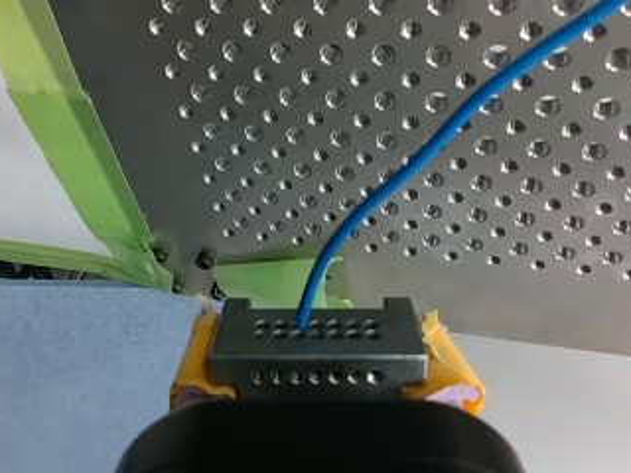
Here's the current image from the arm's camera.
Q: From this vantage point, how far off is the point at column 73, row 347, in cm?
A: 44.8 cm
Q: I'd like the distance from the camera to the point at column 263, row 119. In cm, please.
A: 26.6 cm
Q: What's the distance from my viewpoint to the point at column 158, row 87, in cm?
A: 26.7 cm
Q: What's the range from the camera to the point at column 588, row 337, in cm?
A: 32.8 cm
